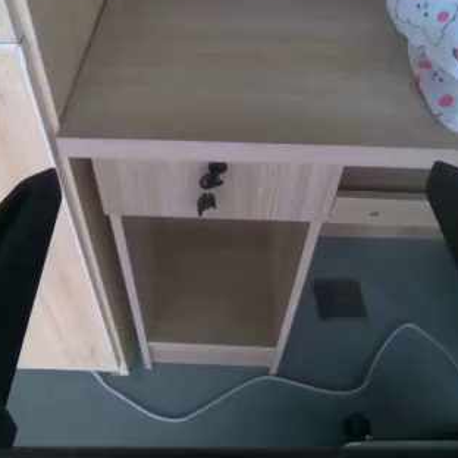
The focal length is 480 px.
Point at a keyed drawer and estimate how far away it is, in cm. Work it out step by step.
Location: (266, 193)
Endpoints: (99, 186), (335, 194)
Size in the image = sqrt((335 - 99)**2 + (194 - 186)**2) = 236 px
Actual size ~ 28.7 cm
Distance from the camera = focal length * actual size / size in the image = 480 * 28.7 / 236 = 58.4 cm
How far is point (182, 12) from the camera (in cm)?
67.7
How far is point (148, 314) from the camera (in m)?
0.955
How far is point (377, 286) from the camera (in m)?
1.152
